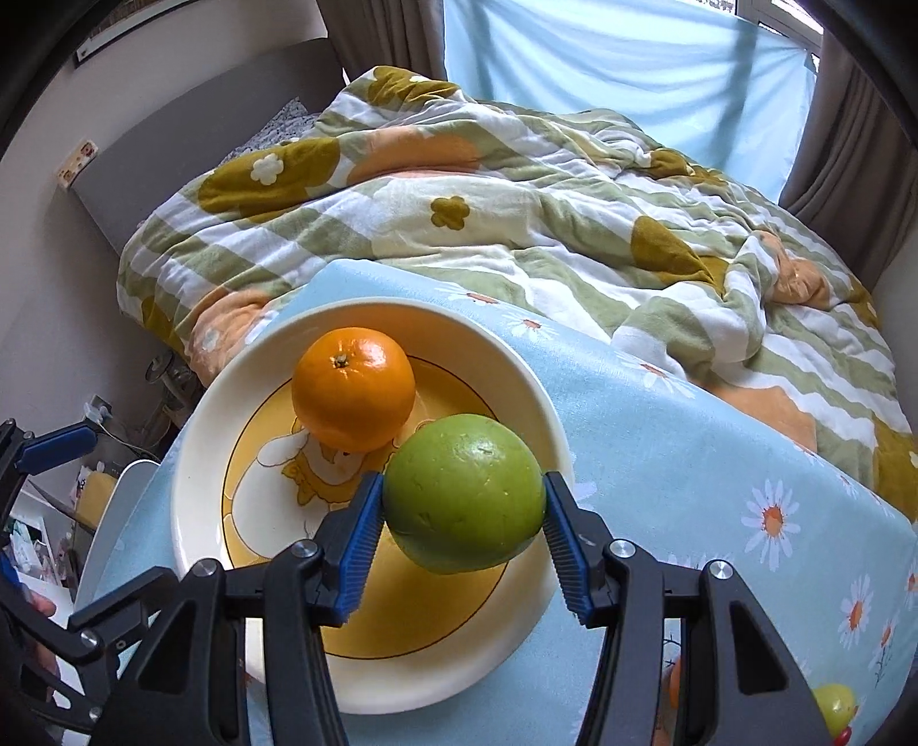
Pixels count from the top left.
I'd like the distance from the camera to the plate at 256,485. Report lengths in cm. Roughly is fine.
approx. 17 centimetres

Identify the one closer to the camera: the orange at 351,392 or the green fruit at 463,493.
the green fruit

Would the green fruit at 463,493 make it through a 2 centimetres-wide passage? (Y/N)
N

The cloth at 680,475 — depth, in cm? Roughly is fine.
approx. 16 centimetres

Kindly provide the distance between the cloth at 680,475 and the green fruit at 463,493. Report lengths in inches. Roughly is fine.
approx. 5 inches

